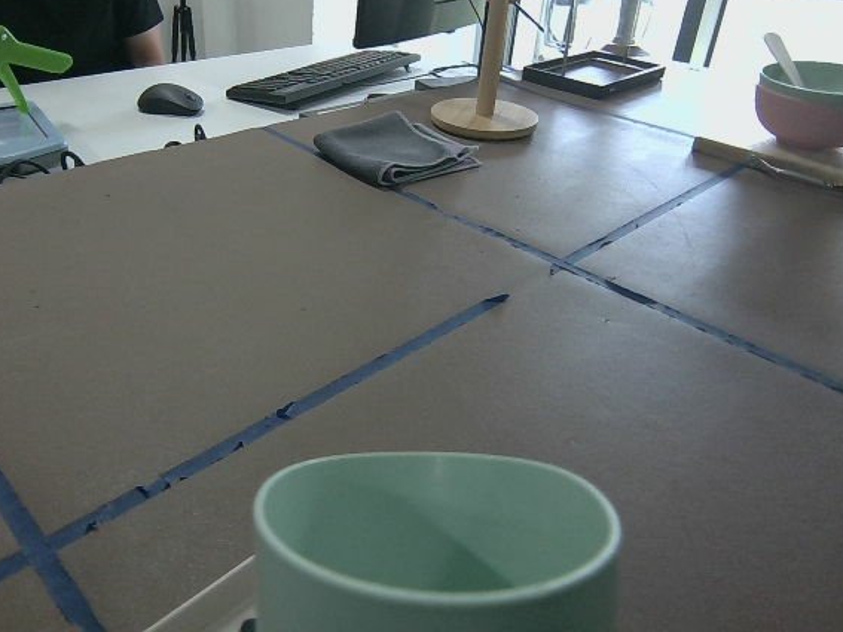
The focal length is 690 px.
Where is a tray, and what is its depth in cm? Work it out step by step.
Pixel: (595, 75)
Edges: (538, 62), (649, 84)
Span in pixels = sqrt((649 - 538)**2 + (84 - 62)**2) = 113 px
Physical span ~ 16.6 cm
Distance from the camera = focal length * physical span / span in pixels = 690 * 16.6 / 113 = 101.4 cm
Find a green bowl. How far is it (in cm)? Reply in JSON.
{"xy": [825, 78], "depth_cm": 79.0}
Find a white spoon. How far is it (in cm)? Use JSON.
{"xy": [773, 40], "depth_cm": 79.0}
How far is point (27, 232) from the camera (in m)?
0.536
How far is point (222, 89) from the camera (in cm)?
125.3
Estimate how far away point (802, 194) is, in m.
0.680
